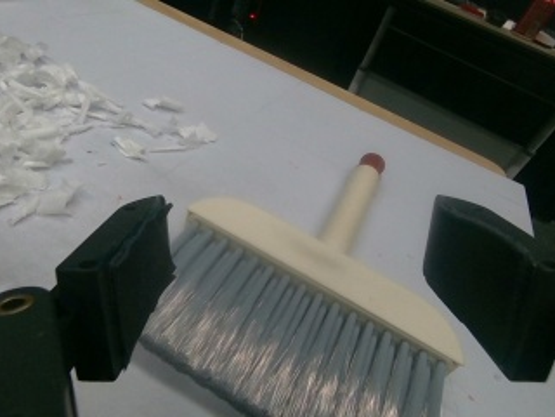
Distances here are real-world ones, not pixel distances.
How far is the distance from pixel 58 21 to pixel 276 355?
1.342ft

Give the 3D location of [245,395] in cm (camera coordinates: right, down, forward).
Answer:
(-1.4, 8.0, 16.1)

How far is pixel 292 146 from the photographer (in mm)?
341

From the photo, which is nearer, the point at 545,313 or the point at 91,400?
the point at 545,313

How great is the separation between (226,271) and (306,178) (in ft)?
0.43

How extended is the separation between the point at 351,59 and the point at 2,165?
1636 millimetres

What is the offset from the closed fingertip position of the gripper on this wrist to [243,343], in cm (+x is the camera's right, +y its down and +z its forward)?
(-2.2, 5.7, 6.5)

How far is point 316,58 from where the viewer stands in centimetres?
174.3

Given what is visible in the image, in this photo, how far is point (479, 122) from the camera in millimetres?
1529

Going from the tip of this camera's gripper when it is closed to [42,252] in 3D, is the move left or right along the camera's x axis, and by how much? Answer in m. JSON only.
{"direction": "left", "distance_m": 0.123}

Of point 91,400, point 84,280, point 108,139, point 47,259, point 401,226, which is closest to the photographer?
point 84,280

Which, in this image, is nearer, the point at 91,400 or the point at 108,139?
the point at 91,400

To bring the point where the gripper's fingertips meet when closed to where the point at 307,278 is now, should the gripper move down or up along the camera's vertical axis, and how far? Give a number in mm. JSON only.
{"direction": "down", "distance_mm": 32}

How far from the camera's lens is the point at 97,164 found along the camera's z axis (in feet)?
0.80

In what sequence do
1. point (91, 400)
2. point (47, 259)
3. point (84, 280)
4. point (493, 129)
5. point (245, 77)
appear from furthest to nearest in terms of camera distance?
1. point (493, 129)
2. point (245, 77)
3. point (47, 259)
4. point (91, 400)
5. point (84, 280)

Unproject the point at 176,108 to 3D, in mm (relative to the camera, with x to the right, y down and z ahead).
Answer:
(-88, -86, 322)

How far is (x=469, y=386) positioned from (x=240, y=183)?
0.19m

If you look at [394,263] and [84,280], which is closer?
[84,280]

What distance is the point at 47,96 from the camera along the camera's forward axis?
280 millimetres

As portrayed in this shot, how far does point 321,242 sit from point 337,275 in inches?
1.46

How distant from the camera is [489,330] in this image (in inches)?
3.04

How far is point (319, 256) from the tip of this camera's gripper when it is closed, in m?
0.12

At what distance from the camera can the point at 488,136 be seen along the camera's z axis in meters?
1.54

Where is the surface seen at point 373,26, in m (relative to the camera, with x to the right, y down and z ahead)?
(0.392, -0.741, 1.542)

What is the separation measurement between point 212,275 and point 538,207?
193.1 centimetres

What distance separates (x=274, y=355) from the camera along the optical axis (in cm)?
17.8

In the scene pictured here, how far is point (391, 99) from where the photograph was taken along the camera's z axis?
1.64m
